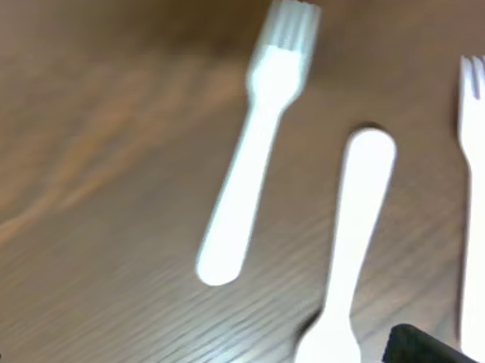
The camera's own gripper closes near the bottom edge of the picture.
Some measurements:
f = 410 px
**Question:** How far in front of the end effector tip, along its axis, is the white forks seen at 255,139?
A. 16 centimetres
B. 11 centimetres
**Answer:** A.

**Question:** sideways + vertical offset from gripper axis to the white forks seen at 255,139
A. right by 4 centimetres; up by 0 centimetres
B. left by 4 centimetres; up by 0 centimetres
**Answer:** A.

